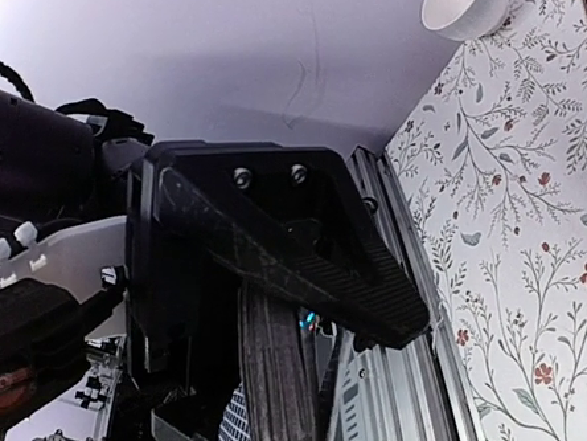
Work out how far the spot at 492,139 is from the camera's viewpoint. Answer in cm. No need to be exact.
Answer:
41 cm
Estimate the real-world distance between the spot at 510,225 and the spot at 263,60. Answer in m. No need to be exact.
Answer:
0.39 m
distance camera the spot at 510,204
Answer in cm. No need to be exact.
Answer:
36 cm
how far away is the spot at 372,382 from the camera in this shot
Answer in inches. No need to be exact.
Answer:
17 in
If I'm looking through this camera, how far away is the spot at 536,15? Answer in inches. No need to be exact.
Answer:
15 in
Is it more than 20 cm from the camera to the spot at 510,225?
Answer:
yep
